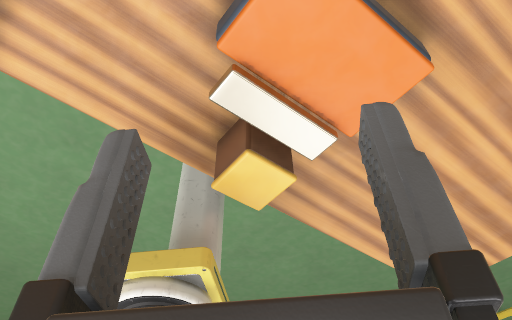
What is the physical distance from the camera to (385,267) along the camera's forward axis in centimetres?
239.6

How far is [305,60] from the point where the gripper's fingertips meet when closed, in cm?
38.3

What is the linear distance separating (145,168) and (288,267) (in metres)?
2.349

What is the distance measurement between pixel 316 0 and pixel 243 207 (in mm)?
1615

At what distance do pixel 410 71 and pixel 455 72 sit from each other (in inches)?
4.81

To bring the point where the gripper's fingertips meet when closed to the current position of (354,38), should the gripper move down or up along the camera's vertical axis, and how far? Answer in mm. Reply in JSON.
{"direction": "up", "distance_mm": 134}

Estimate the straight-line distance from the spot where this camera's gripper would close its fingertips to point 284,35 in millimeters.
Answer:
366

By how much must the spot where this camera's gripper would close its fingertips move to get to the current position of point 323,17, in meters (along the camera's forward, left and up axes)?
(0.323, -0.077, 0.152)

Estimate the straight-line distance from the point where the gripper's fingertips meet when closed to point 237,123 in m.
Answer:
0.497

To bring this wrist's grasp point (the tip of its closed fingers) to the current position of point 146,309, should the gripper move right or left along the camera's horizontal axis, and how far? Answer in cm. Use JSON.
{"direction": "left", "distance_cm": 1.7}

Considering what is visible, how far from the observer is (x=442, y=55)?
1.840ft

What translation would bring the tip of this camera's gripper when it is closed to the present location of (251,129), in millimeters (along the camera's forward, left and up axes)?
(458, 5, 37)

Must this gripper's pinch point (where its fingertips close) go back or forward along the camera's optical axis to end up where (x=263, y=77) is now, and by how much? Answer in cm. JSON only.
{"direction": "forward", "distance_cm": 37.6}

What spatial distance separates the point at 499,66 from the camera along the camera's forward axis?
574 millimetres

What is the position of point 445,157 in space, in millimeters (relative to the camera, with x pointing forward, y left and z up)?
(696, -326, 4)

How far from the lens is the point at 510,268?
2.422m

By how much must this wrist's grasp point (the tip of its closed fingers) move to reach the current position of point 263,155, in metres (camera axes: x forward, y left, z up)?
(0.436, -0.012, -0.001)

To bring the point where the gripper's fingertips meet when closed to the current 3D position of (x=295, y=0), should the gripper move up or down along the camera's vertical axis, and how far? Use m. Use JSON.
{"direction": "up", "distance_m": 0.165}

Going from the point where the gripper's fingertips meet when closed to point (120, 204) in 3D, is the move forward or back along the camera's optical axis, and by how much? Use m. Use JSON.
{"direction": "back", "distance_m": 0.021}

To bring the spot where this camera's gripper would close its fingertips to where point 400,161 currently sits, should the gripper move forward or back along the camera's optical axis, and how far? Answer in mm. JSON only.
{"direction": "back", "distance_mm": 29}
